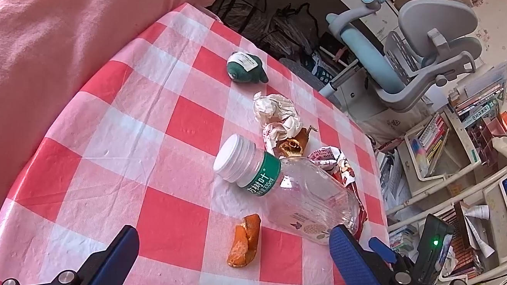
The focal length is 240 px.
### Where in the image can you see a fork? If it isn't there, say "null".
null

### Locate a crumpled paper wad and estimate the distance from the camera (centimeters). If it isn't there, say "null".
(274, 109), 25.7 centimetres

